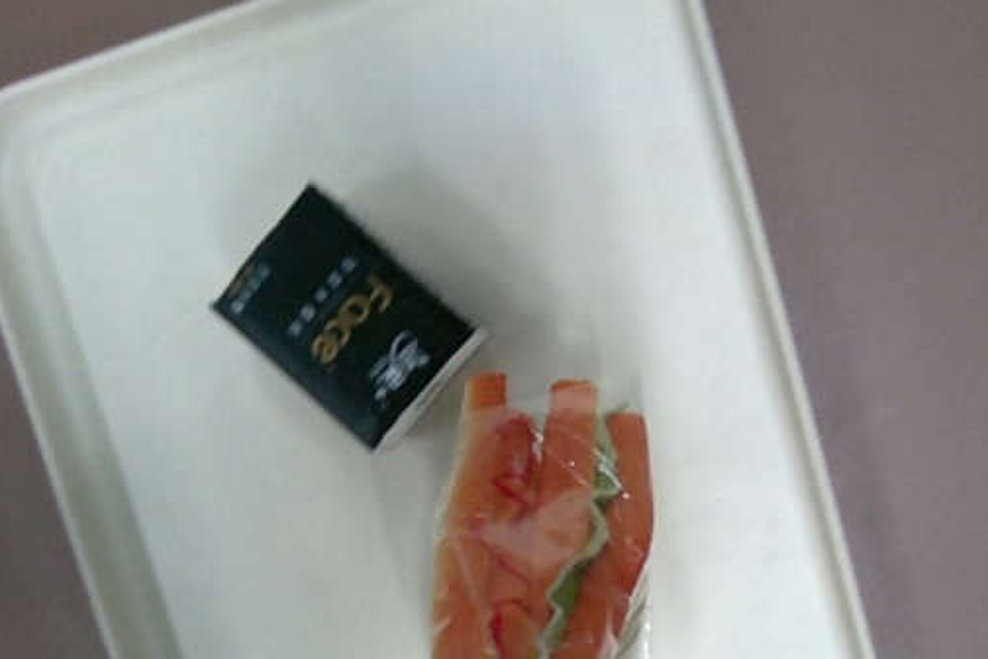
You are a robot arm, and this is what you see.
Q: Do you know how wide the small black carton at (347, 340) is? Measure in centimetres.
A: 5.1 cm
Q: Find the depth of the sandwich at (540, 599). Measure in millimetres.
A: 130 mm
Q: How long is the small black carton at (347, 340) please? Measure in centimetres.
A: 7.4 cm
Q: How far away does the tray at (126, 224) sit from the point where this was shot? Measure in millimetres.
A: 274 mm
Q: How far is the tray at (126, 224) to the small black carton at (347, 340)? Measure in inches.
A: 4.2 in
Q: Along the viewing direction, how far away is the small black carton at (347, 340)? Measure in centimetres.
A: 24.2 cm
